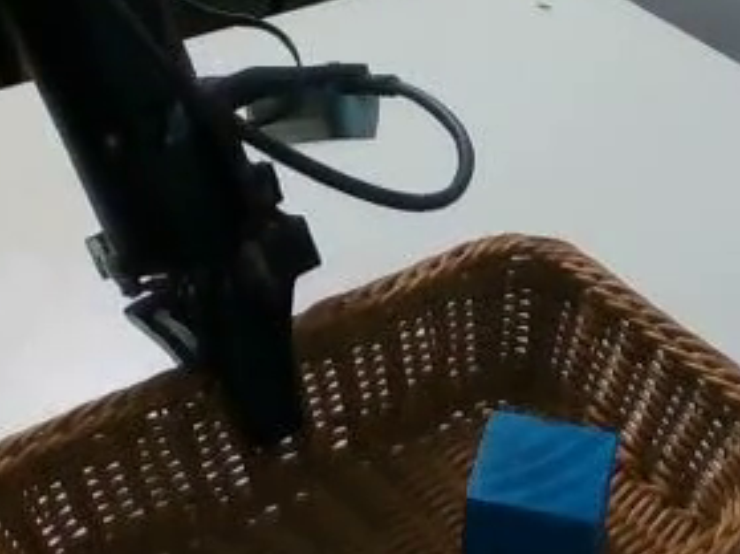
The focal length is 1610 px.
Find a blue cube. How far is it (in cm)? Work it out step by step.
Pixel: (539, 489)
Endpoints: (466, 500), (603, 520)
Apparent span = sqrt((603 - 466)^2 + (520 - 500)^2) = 138 px
Real span: about 4.9 cm
Depth = focal length * real span / apparent span = 1610 * 4.9 / 138 = 57.2 cm
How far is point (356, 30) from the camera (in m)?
1.023
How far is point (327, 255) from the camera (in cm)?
81.9
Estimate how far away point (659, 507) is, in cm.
66.7
